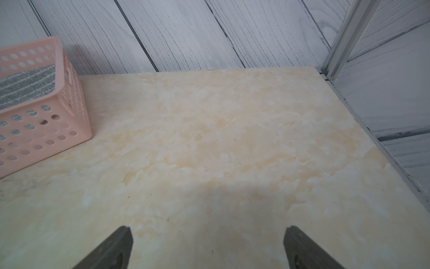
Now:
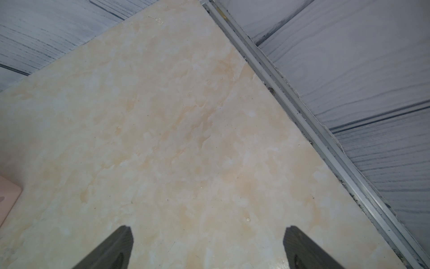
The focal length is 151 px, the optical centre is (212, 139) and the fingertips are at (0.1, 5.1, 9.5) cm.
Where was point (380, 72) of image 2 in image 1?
out of view
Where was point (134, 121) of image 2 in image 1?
[218, 137]
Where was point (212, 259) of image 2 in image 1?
out of view
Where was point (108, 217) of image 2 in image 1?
[134, 218]
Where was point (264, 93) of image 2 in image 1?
[405, 193]
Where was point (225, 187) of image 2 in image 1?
out of view
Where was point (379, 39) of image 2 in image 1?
out of view
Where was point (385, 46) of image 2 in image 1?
out of view
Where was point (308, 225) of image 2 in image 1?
out of view
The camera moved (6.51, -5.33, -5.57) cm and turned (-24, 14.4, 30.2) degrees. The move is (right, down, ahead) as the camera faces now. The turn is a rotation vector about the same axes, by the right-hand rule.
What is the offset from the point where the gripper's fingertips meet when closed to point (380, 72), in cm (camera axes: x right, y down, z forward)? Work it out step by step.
Match in image 1: out of view, so can't triangulate
Estimated depth ≈ 18.8 cm
Right of the camera ≈ 21.0 cm
Down from the camera ≈ -7.9 cm
Offset = (right, down, depth) - fingertips = (21.0, -7.9, 18.8) - (0.1, 5.1, 9.5) = (20.9, -13.0, 9.3) cm
Between the fingers? no
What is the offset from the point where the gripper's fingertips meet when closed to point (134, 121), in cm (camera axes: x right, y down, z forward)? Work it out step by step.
Match in image 1: (218, 137)
Lens distortion: small
With the camera's turn undone = (218, 137) rotated by (24, -14.4, -30.2) degrees = (159, 79)
Parallax in y = 79 - 121 = -42 px
Pixels from centre = 79 - 139 = -60 px
Depth = (focal length × move down - pixels from centre × move ahead) / parallax = (151 × (-5.33) - (-60) × (-5.57)) / (-42) = (-804.83 - 334.2) / (-42) = -1139.03 / (-42) = 27.1 cm
Right of the camera ≈ -14.1 cm
Down from the camera ≈ -3.1 cm
Offset = (right, down, depth) - fingertips = (-14.1, -3.1, 27.1) - (0.1, 5.1, 9.5) = (-14.2, -8.2, 17.6) cm
Between the fingers? no
